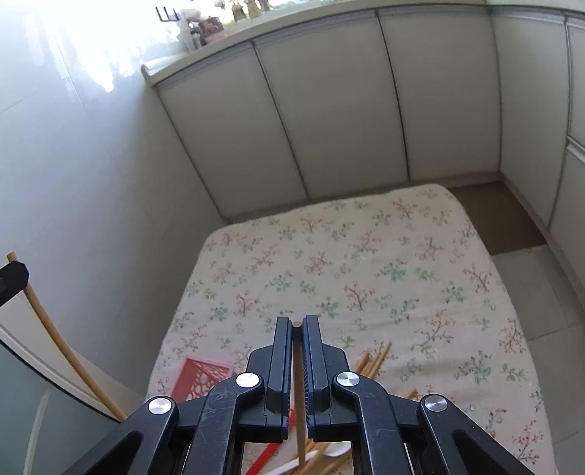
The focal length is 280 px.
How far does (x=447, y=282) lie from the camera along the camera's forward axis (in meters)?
0.378

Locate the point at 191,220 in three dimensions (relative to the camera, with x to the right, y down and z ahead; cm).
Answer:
(-36.6, -6.3, 97.8)

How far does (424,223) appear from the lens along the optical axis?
0.480 m

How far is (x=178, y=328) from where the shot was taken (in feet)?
1.574

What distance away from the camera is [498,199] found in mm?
867

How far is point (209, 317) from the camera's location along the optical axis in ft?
1.570

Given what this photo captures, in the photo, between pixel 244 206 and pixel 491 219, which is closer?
pixel 491 219

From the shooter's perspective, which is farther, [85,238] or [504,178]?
[504,178]

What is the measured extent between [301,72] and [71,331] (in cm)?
93.2

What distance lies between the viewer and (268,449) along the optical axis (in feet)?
0.894

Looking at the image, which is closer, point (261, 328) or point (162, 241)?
point (261, 328)

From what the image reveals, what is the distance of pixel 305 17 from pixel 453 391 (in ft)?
3.039

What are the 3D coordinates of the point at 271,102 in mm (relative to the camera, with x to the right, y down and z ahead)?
(-69, -440, 852)

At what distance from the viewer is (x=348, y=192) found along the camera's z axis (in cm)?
103.9

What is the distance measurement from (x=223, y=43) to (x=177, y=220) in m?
0.605

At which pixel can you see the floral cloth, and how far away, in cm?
(371, 266), 45.5 cm

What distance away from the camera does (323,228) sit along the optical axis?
559 mm

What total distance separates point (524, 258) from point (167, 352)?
97.1 centimetres
